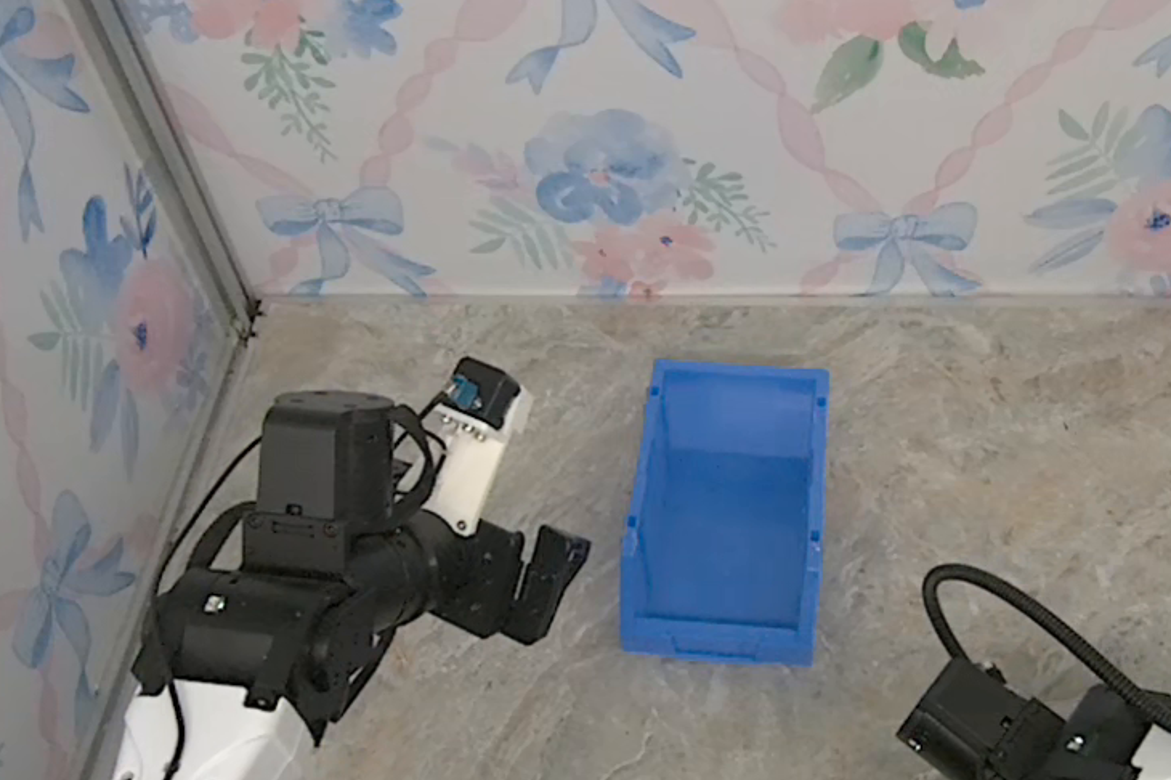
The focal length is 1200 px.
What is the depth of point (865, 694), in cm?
95.9
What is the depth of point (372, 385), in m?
1.162
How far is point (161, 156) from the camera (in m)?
1.082
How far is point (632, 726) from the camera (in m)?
0.944
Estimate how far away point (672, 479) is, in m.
1.087
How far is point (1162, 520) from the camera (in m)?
1.066
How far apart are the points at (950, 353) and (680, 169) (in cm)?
32.1
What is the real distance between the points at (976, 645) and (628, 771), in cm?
30.0
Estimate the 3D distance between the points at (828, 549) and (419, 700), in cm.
36.2
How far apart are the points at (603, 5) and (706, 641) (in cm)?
53.6
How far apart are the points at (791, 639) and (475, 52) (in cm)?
57.2
